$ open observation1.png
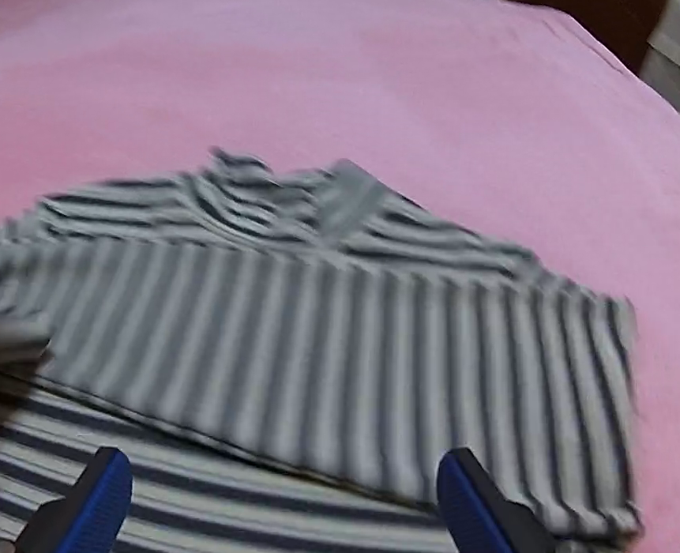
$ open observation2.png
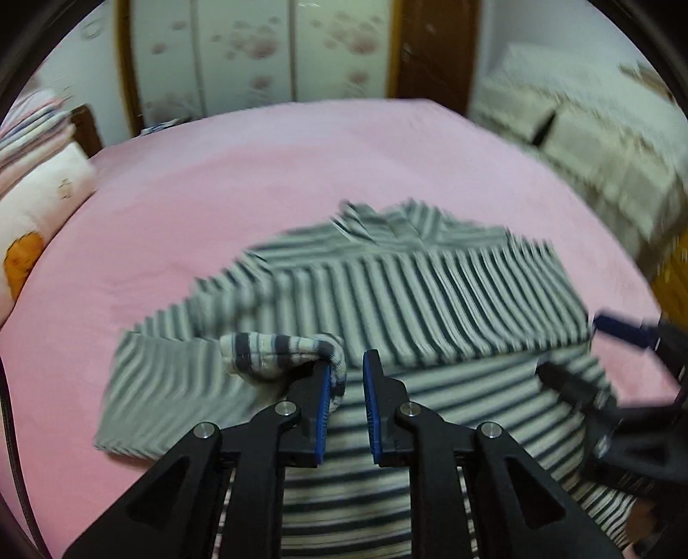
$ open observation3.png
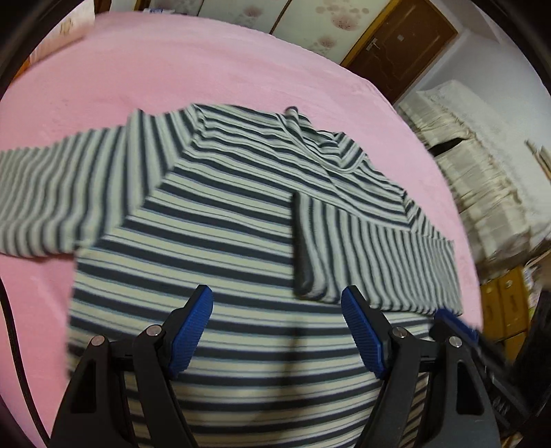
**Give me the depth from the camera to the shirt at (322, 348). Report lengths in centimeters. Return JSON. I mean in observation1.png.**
{"estimate_cm": 26}

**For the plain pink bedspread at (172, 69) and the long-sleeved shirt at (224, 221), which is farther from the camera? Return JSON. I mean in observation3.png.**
{"estimate": "plain pink bedspread"}

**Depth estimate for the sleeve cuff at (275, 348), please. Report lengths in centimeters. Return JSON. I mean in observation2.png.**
{"estimate_cm": 11}

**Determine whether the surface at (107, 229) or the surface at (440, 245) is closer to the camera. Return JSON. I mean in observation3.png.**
{"estimate": "surface at (107, 229)"}

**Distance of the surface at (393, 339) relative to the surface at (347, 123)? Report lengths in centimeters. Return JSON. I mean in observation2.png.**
{"estimate_cm": 77}

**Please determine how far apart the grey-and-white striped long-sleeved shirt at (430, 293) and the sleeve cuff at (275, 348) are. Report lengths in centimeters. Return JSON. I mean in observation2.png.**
{"estimate_cm": 19}

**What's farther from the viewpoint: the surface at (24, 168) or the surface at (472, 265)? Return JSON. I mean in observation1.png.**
{"estimate": "surface at (24, 168)"}

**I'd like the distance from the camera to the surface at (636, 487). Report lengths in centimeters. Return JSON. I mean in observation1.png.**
{"estimate_cm": 22}

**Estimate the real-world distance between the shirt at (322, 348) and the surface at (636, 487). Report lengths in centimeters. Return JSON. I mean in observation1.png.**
{"estimate_cm": 20}

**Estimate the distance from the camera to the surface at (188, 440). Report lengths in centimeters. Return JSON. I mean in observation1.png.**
{"estimate_cm": 22}

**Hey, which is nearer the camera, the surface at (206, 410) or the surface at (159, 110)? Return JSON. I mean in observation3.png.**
{"estimate": "surface at (206, 410)"}

